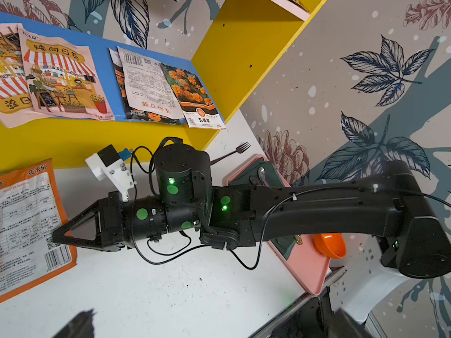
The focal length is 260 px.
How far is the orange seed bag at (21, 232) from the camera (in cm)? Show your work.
True size ≈ 17.8 cm
Edges: (5, 174), (36, 286)
Size in pixels = √((36 - 5)² + (286 - 174)²) = 116 px
Depth = focal length · true size / size in pixels = 260 · 17.8 / 116 = 39.9 cm
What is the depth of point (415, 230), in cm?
27.8
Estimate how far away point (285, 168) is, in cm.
98.7
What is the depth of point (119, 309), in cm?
41.9
